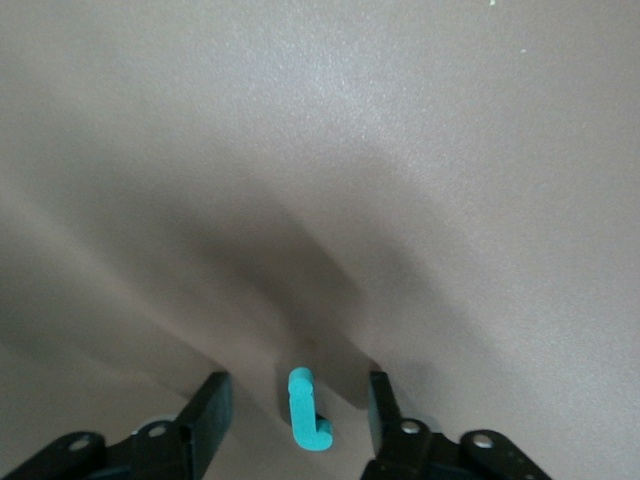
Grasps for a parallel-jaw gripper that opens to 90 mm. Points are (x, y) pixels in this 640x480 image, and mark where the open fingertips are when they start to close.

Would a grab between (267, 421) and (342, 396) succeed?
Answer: Yes

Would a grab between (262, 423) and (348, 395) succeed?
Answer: Yes

